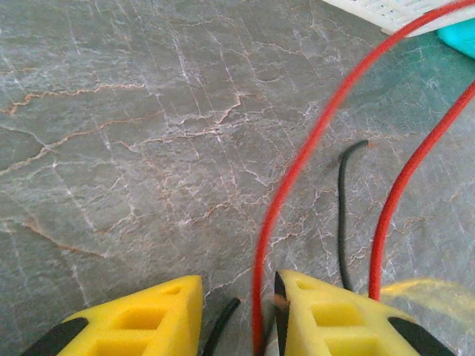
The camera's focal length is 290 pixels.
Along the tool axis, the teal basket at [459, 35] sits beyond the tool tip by 22.8 cm.
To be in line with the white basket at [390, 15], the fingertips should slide 9.8 cm right.
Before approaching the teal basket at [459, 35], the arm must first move 20.0 cm right and 7.5 cm up.
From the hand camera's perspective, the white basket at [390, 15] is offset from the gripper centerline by 8.6 cm up.
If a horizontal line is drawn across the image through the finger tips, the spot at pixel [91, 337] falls below it.
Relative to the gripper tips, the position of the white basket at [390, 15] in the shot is higher.
